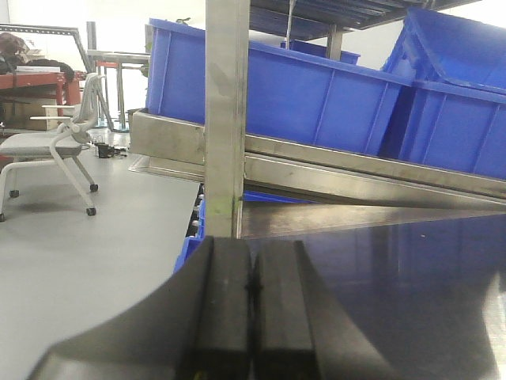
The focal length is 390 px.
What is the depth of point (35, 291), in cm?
155.8
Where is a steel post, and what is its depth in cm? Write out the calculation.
Position in the image: (227, 119)
Endpoints: (205, 118), (245, 118)
Span in the image = 245 − 205 = 40 px
Real span ≈ 6.1 cm
Distance = focal length × real span / span in the image = 390 × 6.1 / 40 = 59.5 cm
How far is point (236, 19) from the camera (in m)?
0.56
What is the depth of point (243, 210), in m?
0.62
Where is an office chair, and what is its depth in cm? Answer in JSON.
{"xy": [55, 142], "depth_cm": 225.7}
